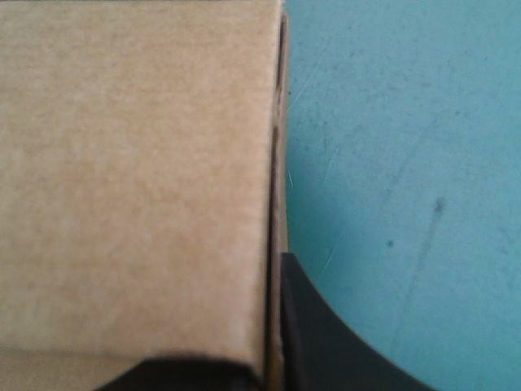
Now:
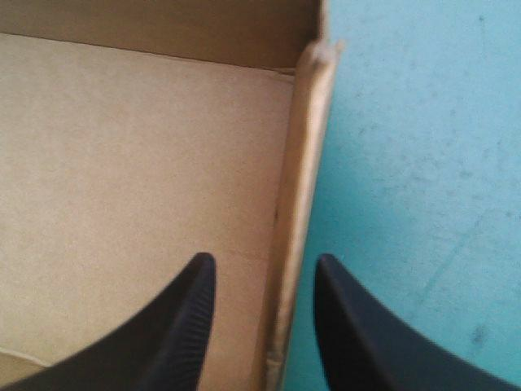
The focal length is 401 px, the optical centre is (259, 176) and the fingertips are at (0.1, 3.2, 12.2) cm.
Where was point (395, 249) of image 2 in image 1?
[375, 142]
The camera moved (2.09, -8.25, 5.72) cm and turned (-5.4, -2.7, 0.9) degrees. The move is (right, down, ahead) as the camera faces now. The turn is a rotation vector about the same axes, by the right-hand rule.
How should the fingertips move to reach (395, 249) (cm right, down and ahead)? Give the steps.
In image 1: (375, 142)
Lens distortion: small
With the camera's turn undone = (375, 142) rotated by (5.4, 2.7, -0.9) degrees = (397, 101)
Shift in y = 101 - 249 = -148 px
Pixels from centre = 101 - 176 = -75 px
Depth = (focal length × move down - pixels from centre × move ahead) / shift = (401 × (-8.25) - (-75) × 5.72) / (-148) = (-3308.25 - (-429)) / (-148) = -2879.25 / (-148) = 19.5 cm
Right of the camera = (x - centre x) × depth / focal length = (395 - 259) × 19.5 / 401 = 6.6 cm
Down from the camera = (y - centre y) × depth / focal length = (249 - 176) × 19.5 / 401 = 3.5 cm
Offset = (right, down, depth) - fingertips = (6.6, 3.5, 19.5) - (0.1, 3.2, 12.2) = (6.5, 0.3, 7.3) cm
Would the fingertips close on that exact spot? no
